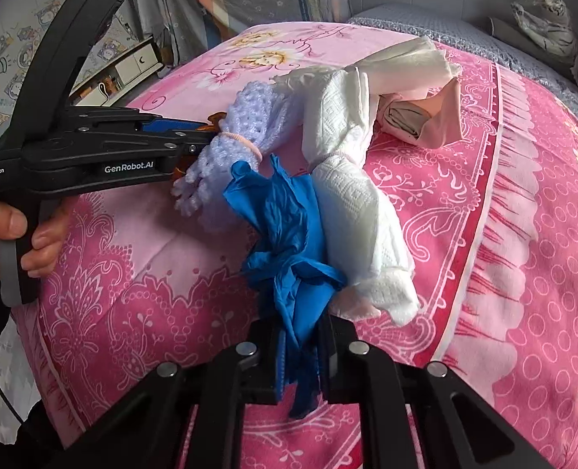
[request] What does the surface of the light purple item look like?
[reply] It has a bumpy, bubbly texture.
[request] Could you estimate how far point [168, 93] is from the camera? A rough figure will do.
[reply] Somewhere near 12 inches.
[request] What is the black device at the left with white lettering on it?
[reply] A handheld gripper
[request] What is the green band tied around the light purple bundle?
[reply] The band is pinkish-orange, not green.
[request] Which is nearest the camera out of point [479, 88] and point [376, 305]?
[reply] Point [376, 305] is nearer.
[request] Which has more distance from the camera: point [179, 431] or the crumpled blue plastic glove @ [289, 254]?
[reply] The crumpled blue plastic glove @ [289, 254] is further away.
